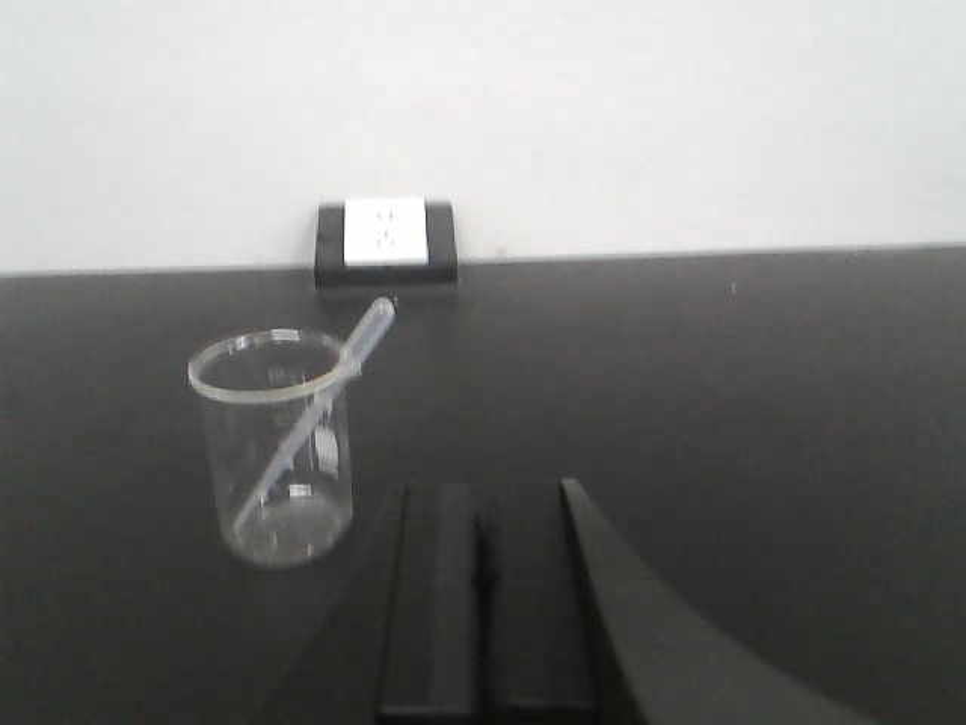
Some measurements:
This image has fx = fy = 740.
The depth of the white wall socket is 79.7 centimeters.
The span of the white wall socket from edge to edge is 8.5 centimeters.
